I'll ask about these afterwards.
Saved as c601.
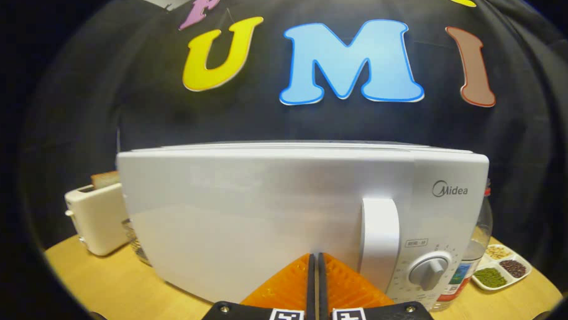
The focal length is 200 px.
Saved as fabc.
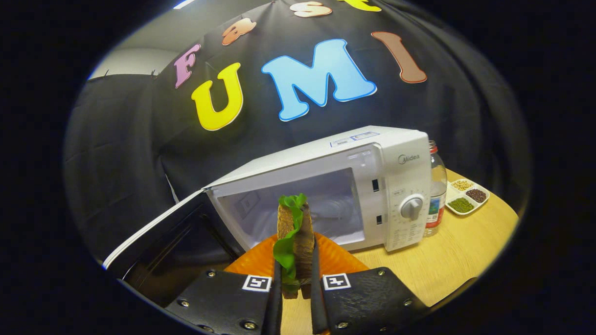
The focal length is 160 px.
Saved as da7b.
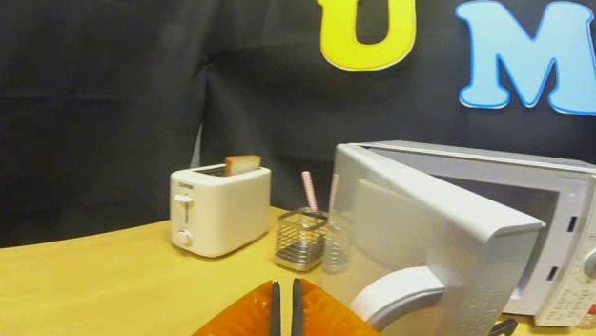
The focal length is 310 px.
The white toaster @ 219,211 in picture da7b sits 52.7 cm from the camera.
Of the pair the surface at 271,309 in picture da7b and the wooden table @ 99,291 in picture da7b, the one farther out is the wooden table @ 99,291 in picture da7b.
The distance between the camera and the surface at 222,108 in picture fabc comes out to 58.4 cm.
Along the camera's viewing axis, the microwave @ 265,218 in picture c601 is 13.9 cm out.
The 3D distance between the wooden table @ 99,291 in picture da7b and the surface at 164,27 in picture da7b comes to 92.7 cm.
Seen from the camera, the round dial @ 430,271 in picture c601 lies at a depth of 9.8 cm.
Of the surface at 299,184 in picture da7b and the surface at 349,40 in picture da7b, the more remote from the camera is the surface at 299,184 in picture da7b.
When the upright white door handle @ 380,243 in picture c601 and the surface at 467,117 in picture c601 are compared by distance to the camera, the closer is the upright white door handle @ 380,243 in picture c601.
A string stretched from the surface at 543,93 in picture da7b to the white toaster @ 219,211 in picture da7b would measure 70.1 cm.
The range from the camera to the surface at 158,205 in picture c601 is 17.8 cm.
